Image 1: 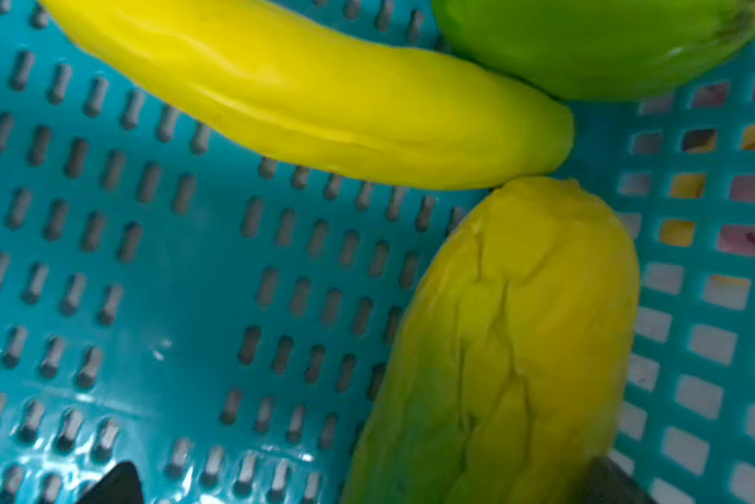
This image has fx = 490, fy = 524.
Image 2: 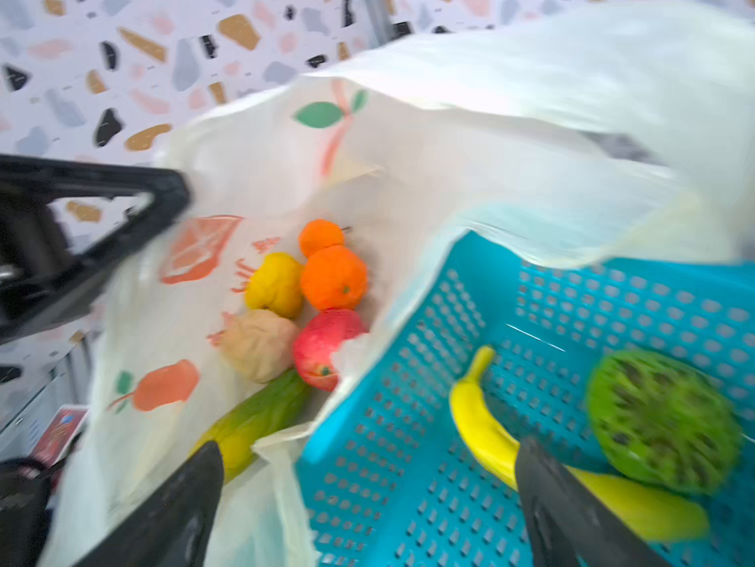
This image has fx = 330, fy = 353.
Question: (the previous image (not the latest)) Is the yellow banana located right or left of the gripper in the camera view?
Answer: left

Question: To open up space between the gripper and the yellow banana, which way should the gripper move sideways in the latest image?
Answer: left

